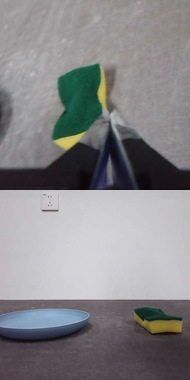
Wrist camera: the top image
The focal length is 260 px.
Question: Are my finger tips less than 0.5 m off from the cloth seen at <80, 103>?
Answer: Yep.

